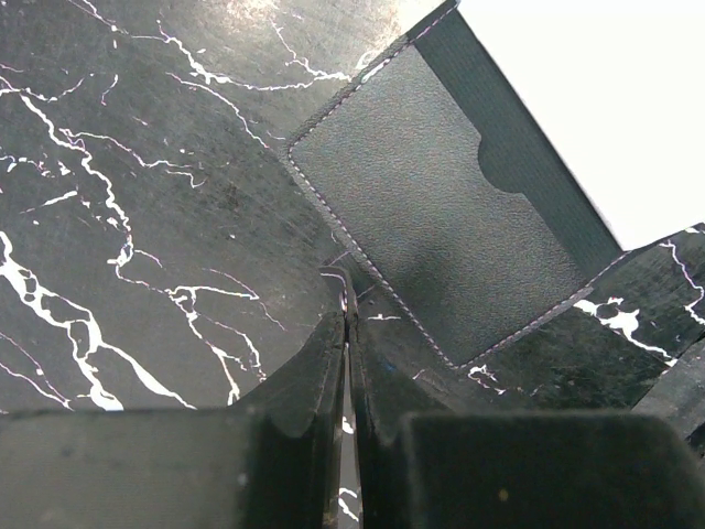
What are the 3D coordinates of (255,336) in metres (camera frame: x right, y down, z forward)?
(-0.041, 0.030, 0.199)

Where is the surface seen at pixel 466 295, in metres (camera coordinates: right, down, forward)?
(0.042, 0.012, 0.175)

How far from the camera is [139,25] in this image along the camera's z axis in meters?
0.176

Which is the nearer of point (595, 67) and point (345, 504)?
point (345, 504)

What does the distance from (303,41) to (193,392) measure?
0.503 feet

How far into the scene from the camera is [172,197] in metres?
0.191

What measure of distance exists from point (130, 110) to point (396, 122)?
4.10 inches

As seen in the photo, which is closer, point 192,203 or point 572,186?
point 572,186

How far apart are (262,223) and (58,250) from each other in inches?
3.86

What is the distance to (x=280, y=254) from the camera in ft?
0.614

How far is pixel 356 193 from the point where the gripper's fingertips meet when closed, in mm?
52

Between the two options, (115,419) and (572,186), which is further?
(572,186)

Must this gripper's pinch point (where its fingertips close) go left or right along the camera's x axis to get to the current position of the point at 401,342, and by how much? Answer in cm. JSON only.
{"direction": "right", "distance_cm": 2.1}

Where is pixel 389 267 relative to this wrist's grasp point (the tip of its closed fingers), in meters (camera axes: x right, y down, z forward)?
(0.016, -0.018, 0.029)

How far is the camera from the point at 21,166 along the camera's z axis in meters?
0.201

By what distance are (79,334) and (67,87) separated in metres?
0.108

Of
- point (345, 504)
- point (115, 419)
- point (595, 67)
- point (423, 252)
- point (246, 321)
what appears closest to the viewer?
point (115, 419)

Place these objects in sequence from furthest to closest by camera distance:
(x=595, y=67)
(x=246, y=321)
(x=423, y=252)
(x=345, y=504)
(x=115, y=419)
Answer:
(x=246, y=321) > (x=423, y=252) > (x=595, y=67) > (x=345, y=504) > (x=115, y=419)

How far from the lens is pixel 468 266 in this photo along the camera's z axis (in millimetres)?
172

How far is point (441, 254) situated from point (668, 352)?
8.7cm

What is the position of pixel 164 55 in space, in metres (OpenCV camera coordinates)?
(-0.070, -0.078, 0.176)

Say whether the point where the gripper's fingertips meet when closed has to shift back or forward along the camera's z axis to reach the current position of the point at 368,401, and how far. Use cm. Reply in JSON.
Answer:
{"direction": "back", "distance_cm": 6.9}

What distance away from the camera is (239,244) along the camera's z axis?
19.0cm

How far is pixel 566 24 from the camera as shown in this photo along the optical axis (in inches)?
5.74

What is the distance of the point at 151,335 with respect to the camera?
21.0cm

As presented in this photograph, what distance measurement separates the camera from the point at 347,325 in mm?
133

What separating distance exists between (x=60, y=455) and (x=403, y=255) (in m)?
0.151
